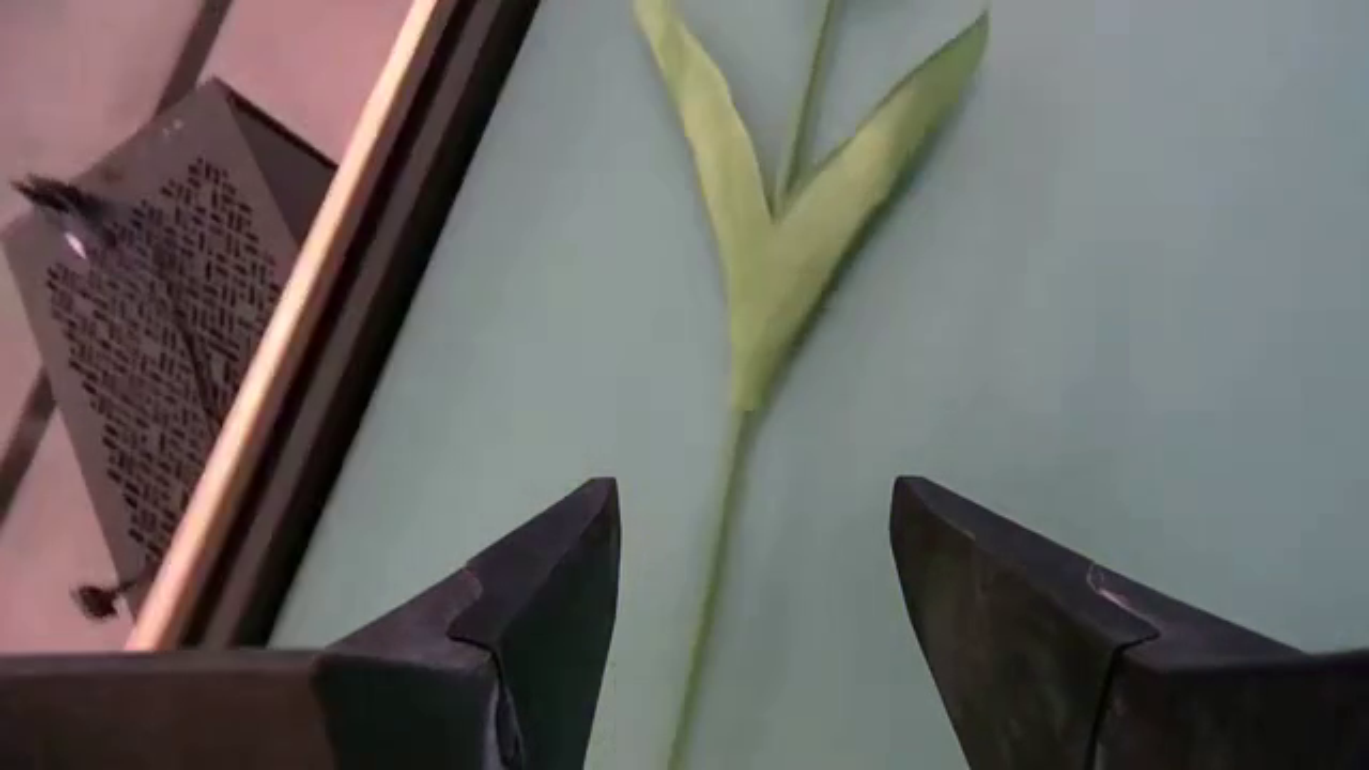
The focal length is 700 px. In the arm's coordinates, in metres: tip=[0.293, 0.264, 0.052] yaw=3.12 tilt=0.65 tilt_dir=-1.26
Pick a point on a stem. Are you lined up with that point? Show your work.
Stem: at (739, 435)
Going straight down, the gripper lands at: (789, 532)
Error right in the image ≈ -0.011 m
Error up in the image ≈ 0.023 m
Image right, in the arm's axes = (cos(yaw), sin(yaw)) = (cos(3.12), sin(3.12)) = (-1.000, 0.022)
Image up, in the arm's axes = (-sin(yaw), cos(yaw)) = (-0.022, -1.000)
Move = error right × image right + error up × image up = -0.011 × (-1.000, 0.022) + 0.023 × (-0.022, -1.000) = (0.010, -0.023) m
Target = tip + move = (0.293, 0.264) + (0.010, -0.023) = (0.303, 0.241) m
Length of the move = √(0.010² + (-0.023)²) = 0.025 m
Lined up (within 0.02 m)? 0.025 ≥ 0.02, so no
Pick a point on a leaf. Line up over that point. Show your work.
Leaf: at (786, 247)
Going straight down, the gripper lands at: (789, 532)
Error right in the image ≈ 0.003 m
Error up in the image ≈ 0.061 m
Image right, in the arm's axes = (cos(yaw), sin(yaw)) = (cos(3.12), sin(3.12)) = (-1.000, 0.022)
Image up, in the arm's axes = (-sin(yaw), cos(yaw)) = (-0.022, -1.000)
Move = error right × image right + error up × image up = 0.003 × (-1.000, 0.022) + 0.061 × (-0.022, -1.000) = (-0.004, -0.061) m
Target = tip + move = (0.293, 0.264) + (-0.004, -0.061) = (0.289, 0.203) m
Length of the move = √((-0.004)² + (-0.061)²) = 0.061 m
Lined up before moving (within 0.02 m)? 0.061 ≥ 0.02, so no
